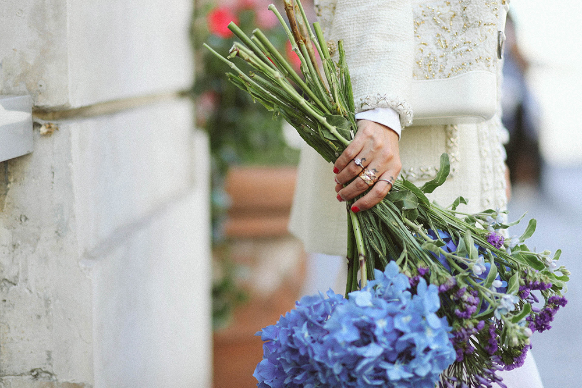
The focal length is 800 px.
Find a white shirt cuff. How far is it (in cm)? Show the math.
Location: (382, 118)
Edges: (355, 113), (400, 123)
Span in pixels = sqrt((400 - 355)**2 + (123 - 113)**2) = 46 px
Physical span ~ 7.0 cm
Depth = focal length * physical span / span in pixels = 800 * 7.0 / 46 = 121.7 cm
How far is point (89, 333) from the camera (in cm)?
130.8
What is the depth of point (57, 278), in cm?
129.3
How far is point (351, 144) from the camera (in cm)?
119.1
